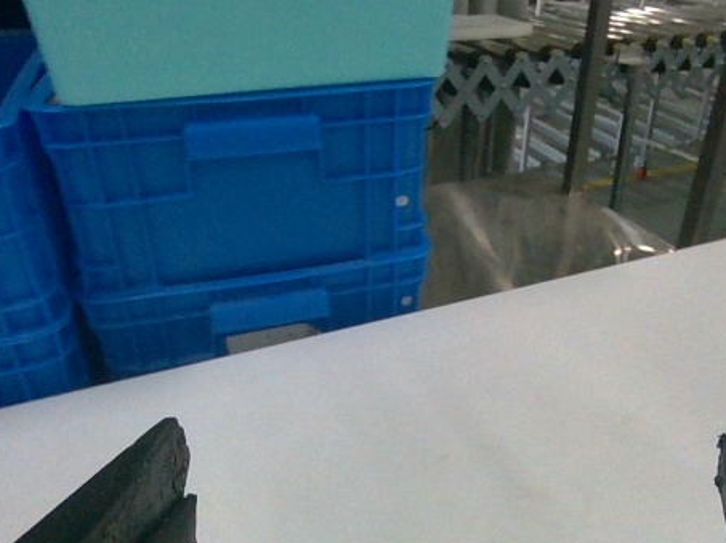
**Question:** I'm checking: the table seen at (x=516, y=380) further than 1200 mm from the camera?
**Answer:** No

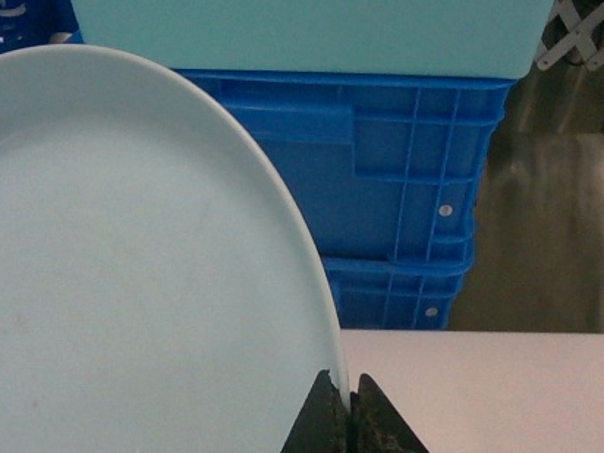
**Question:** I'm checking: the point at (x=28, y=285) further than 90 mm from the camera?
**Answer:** Yes

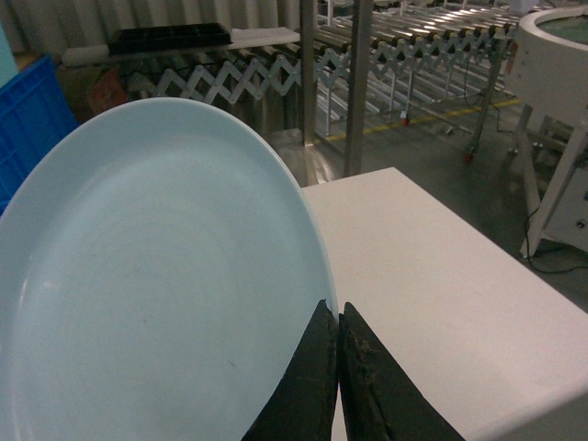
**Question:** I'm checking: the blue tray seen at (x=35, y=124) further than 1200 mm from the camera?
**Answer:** No

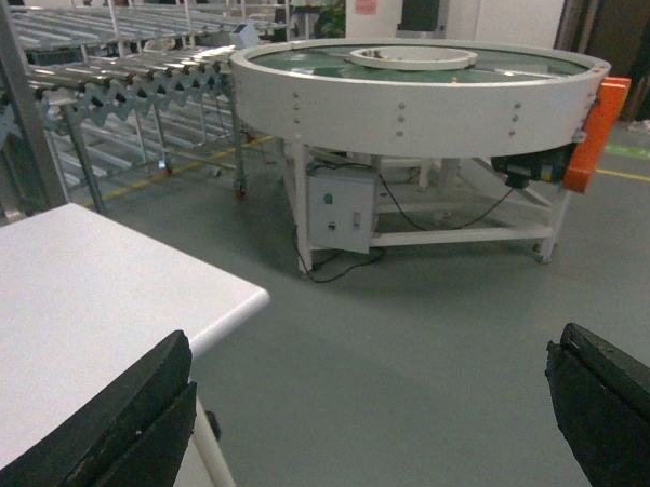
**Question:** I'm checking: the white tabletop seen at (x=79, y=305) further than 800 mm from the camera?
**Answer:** No

